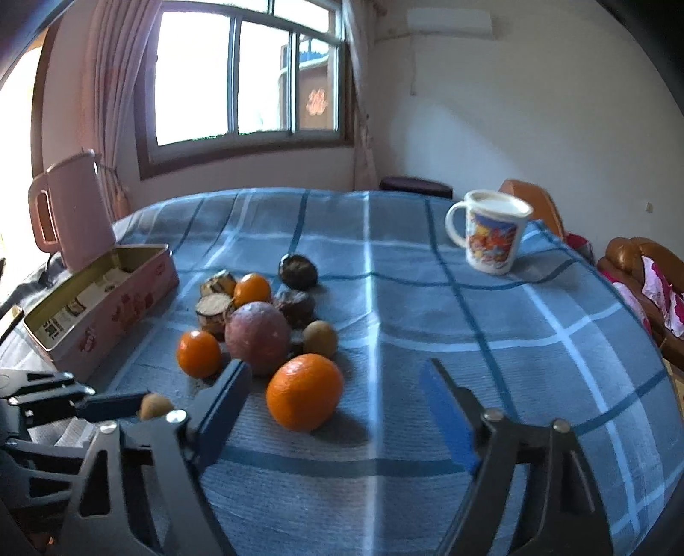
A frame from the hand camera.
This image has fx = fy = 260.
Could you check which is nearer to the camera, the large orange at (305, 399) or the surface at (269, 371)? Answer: The large orange at (305, 399) is nearer the lens.
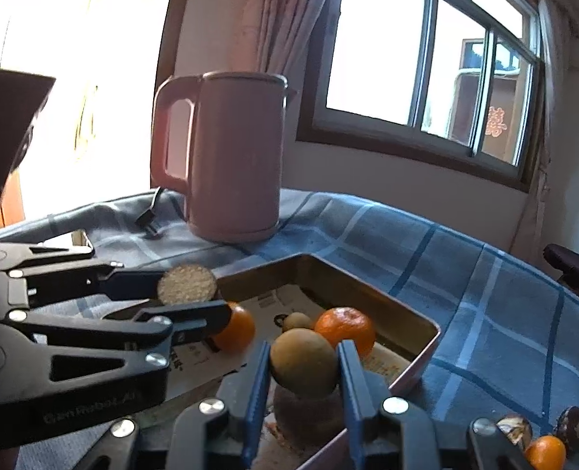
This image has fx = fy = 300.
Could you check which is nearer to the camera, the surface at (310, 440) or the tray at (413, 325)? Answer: The surface at (310, 440) is nearer the lens.
